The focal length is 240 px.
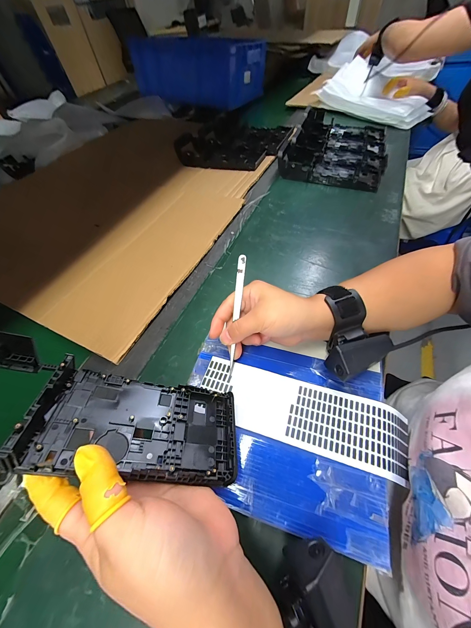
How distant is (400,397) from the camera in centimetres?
34.4

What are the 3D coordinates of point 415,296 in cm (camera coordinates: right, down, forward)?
(19.0, -1.8, 25.0)

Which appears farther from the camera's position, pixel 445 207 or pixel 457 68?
pixel 457 68

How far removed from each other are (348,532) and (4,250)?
85.1 cm

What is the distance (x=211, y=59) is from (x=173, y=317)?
3.068 feet

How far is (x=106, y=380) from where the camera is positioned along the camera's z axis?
0.664 feet

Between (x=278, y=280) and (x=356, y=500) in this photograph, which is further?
(x=278, y=280)

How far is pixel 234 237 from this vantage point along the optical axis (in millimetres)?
427

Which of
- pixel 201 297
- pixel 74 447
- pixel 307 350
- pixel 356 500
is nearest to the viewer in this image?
pixel 74 447

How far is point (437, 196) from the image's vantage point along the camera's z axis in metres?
0.78

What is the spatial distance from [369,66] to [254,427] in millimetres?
1191

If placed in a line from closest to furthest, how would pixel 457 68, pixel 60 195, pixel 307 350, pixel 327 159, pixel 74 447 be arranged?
pixel 74 447, pixel 307 350, pixel 327 159, pixel 60 195, pixel 457 68

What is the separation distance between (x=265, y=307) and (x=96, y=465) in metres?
0.17

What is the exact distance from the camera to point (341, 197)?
499mm

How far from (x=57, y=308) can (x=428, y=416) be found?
1.549 feet

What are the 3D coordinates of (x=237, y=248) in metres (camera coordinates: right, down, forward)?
(0.004, -0.114, 0.408)

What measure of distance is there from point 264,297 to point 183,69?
103.6 cm

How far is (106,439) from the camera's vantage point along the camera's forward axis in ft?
0.56

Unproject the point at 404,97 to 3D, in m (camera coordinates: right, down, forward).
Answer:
(0.557, -0.712, 0.778)

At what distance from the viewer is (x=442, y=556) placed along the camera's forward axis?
0.16 m

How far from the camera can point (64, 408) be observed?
17.5 centimetres

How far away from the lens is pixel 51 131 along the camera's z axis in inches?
24.81

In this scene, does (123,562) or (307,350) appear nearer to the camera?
(123,562)
